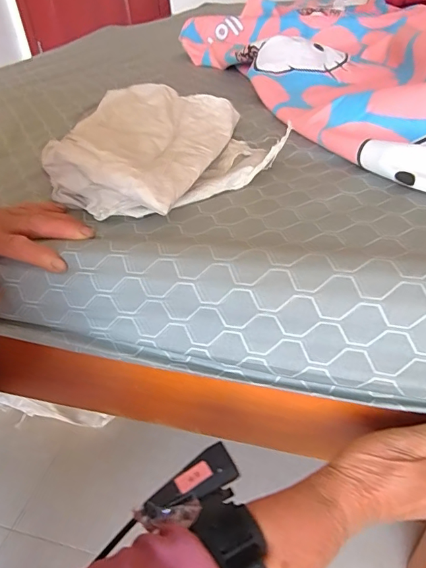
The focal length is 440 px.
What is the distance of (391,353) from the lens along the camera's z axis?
0.294m

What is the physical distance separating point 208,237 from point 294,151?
17.8 cm

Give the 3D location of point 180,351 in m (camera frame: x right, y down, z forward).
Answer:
(-0.026, 0.053, 0.344)

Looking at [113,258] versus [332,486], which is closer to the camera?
[332,486]

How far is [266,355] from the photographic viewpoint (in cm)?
31.9

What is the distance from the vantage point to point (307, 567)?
266 mm

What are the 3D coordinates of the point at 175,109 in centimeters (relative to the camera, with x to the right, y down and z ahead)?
(-4.1, -19.3, 48.3)

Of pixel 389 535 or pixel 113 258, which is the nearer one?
pixel 113 258

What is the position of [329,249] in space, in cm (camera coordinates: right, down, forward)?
(8.5, -2.5, 31.9)

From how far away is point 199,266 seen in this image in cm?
33.2

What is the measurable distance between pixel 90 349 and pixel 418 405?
0.854ft

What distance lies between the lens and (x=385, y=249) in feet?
1.029

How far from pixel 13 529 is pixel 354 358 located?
632 mm

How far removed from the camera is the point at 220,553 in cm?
25.6

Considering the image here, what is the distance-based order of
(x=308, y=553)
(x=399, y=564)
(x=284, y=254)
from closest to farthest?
(x=308, y=553) < (x=284, y=254) < (x=399, y=564)

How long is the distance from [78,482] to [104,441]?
0.084 metres

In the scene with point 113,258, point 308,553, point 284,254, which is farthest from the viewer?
point 113,258

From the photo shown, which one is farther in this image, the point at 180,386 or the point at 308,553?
the point at 180,386

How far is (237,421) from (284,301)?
155mm

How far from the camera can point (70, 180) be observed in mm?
383

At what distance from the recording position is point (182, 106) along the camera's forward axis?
1.609 feet

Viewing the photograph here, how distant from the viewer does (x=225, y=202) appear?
40.0 centimetres

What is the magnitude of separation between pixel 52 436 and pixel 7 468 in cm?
8.8
